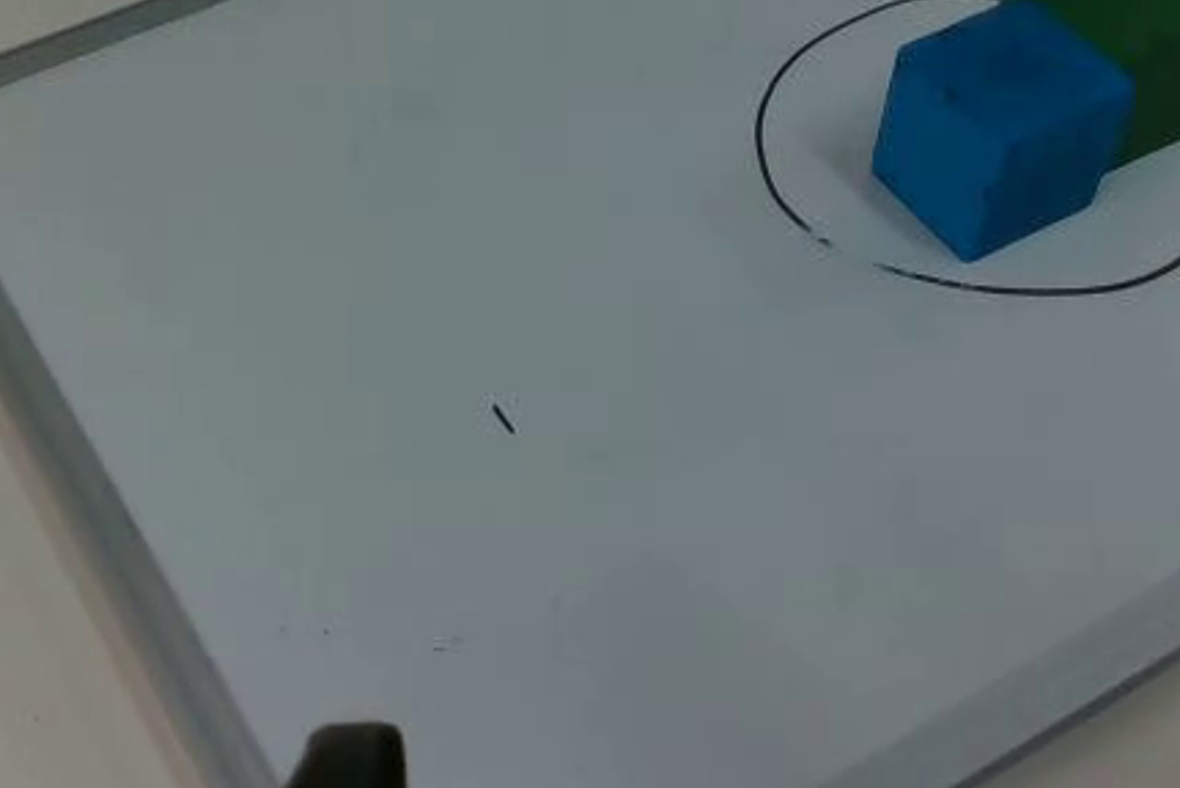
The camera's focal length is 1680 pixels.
For the drawn circle at [1162, 210] to get to the black circle at [906, 273], it must be dragged across the image to the left.
The blue cube at [1003, 122] is the target; the vertical direction the black circle at [906, 273] needs to travel in the image is up.
To get the blue cube at [1003, 122] to the position of the drawn circle at [1162, 210], move it in camera terms 6.3 centimetres to the right, 2.1 centimetres down and 4.3 centimetres forward.
